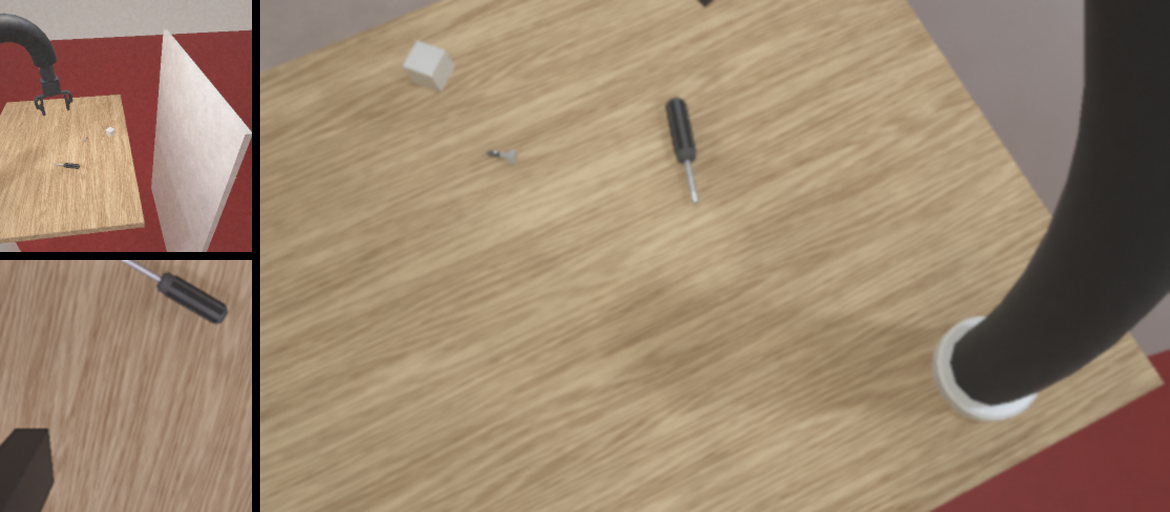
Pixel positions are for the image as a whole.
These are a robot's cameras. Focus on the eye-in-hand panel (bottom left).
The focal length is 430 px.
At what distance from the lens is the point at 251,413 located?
41.6 cm

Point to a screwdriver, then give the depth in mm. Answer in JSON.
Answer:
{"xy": [183, 293], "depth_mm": 359}

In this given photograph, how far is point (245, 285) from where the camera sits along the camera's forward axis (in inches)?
14.52

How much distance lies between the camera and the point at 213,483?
449mm

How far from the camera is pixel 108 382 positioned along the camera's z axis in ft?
1.379
